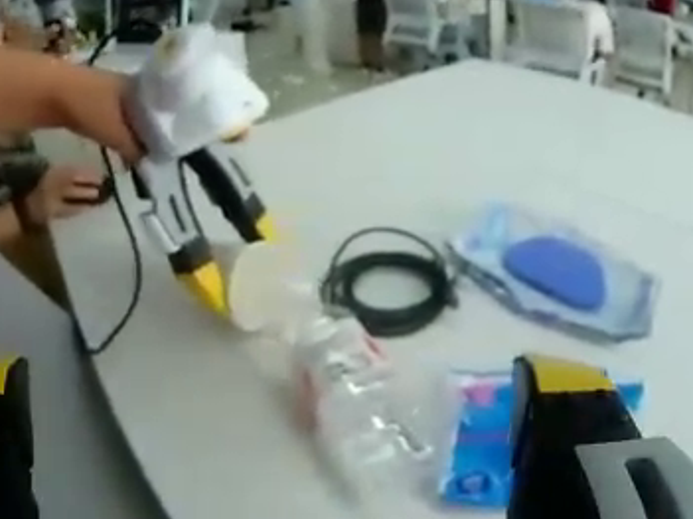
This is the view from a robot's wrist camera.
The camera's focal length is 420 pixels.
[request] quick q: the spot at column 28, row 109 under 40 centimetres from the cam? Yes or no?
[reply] Yes
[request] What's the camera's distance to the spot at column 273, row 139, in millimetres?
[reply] Maybe 671 millimetres.
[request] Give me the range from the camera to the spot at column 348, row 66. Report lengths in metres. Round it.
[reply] Roughly 3.87 metres.
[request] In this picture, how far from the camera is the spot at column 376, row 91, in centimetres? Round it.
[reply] Depth: 88 centimetres.
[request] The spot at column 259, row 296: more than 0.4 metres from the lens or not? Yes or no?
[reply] No
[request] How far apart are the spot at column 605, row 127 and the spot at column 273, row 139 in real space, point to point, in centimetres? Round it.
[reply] They're about 64 centimetres apart.
